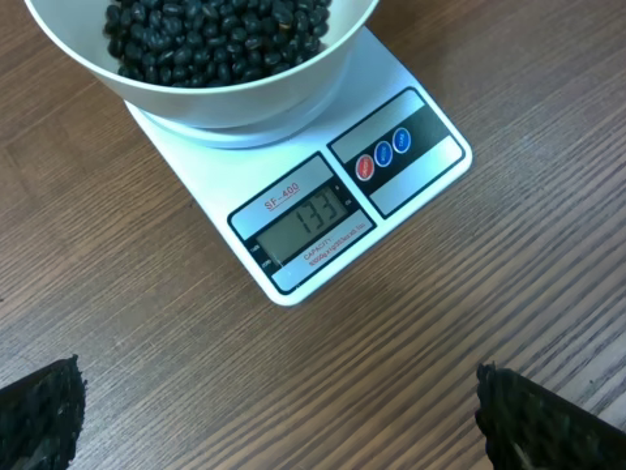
**The surface at (14, 244) — depth?
(A) 11 centimeters
(B) 25 centimeters**
B

**What's the z-distance of the surface at (219, 353) from the camera?
(A) 16 centimeters
(B) 24 centimeters**
B

**Estimate the distance that separates the surface at (14, 244) and the surface at (201, 330).
(A) 3 centimeters
(B) 26 centimeters
(C) 13 centimeters
(D) 6 centimeters**
C

**Tell me the distance between the camera and the surface at (201, 330).
(A) 24 centimeters
(B) 16 centimeters**
A

